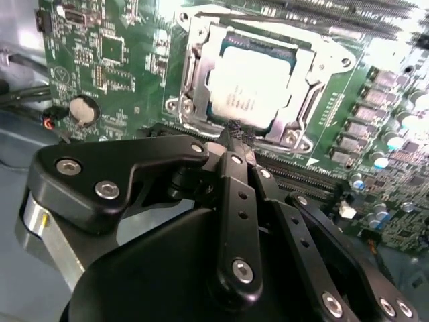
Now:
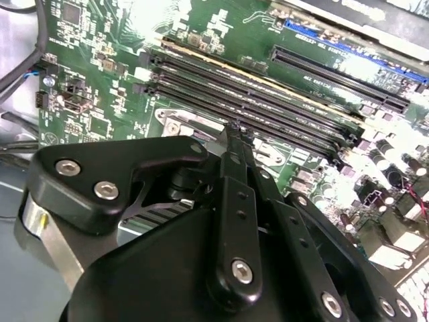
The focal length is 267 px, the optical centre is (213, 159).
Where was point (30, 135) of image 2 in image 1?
[43, 80]
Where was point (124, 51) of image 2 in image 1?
out of view
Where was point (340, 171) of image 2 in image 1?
out of view
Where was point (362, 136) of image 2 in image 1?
out of view
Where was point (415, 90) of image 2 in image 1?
out of view
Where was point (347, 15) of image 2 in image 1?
out of view
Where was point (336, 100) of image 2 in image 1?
out of view
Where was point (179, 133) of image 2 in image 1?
[208, 39]
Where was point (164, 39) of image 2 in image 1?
out of view
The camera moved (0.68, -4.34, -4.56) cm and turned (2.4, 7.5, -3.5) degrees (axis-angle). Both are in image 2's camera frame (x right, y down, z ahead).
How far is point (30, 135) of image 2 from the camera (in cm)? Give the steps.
Match in image 1: (43, 80)
Lens distortion: small
With the camera's turn undone = (43, 80) rotated by (-2.4, -7.5, 3.5) degrees = (-3, 73)
Parallax in y = 73 - 135 = -62 px
Pixels from centre = 73 - 159 = -86 px
Depth = (focal length * move down - pixels from centre * move ahead) / parallax = (267 * (-4.34) - (-86) * (-4.56)) / (-62) = (-1158.78 - 392.16) / (-62) = -1550.94 / (-62) = 25.0 cm
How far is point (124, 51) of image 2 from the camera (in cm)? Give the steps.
Match in image 1: out of view, so can't triangulate
Depth by eye ≈ 17.9 cm
